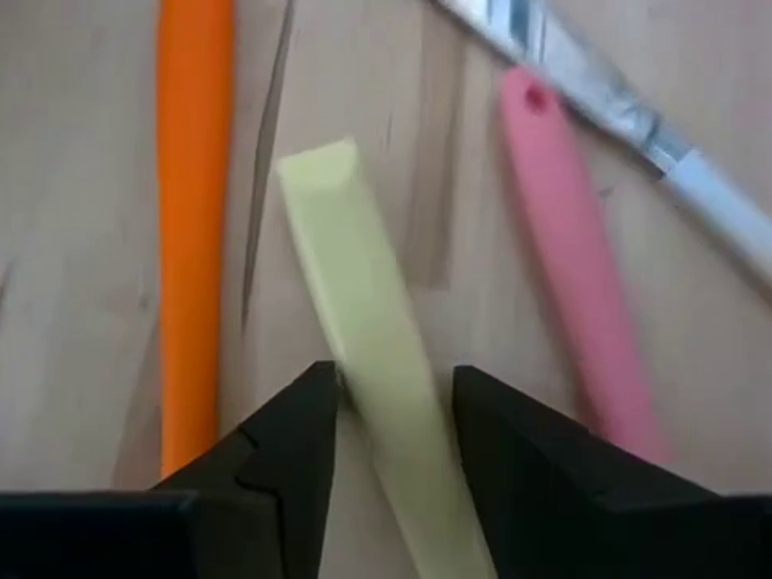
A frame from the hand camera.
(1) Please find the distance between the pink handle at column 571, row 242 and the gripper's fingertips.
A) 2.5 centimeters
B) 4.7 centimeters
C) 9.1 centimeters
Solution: B)
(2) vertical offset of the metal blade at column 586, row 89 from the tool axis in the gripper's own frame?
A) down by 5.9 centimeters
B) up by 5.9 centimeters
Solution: B)
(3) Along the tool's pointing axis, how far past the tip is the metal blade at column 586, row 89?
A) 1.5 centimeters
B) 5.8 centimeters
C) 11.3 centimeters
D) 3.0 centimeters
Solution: D)
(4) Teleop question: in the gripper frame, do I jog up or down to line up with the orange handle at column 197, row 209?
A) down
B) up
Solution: B)
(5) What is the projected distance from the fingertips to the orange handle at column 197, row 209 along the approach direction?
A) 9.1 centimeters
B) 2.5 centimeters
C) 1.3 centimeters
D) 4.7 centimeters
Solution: C)
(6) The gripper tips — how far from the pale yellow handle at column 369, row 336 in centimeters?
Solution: 1.2 centimeters
